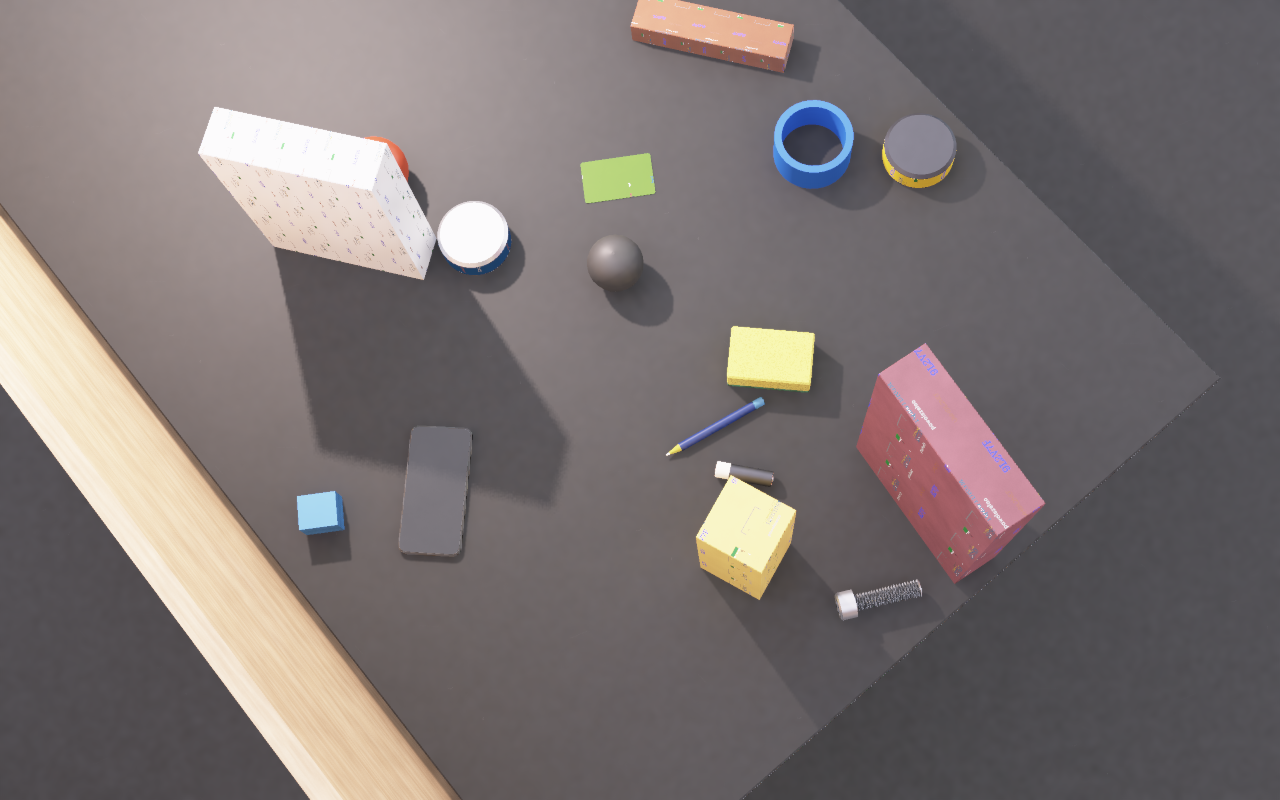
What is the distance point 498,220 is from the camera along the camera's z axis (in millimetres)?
1827

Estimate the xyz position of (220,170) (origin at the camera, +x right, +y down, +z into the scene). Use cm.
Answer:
(-45.0, -24.6, 164.8)

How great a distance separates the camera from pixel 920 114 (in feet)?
6.00

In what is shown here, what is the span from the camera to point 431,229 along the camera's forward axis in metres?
1.83

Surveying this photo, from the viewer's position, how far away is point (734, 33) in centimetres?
187.1

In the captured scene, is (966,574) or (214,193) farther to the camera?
(214,193)

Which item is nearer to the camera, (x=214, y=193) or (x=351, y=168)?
(x=351, y=168)

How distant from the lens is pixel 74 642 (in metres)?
2.65

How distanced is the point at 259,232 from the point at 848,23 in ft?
2.53

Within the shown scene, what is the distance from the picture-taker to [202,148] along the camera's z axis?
1.61m

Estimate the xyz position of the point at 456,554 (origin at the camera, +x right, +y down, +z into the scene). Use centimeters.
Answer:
(-20.9, 17.6, 175.2)

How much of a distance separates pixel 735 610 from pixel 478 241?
52.8 centimetres

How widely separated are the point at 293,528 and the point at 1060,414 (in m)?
0.89

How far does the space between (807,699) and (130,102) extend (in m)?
1.11

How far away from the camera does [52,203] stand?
1.91m

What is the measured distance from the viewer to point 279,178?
63.96 inches

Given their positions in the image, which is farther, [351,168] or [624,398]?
[624,398]
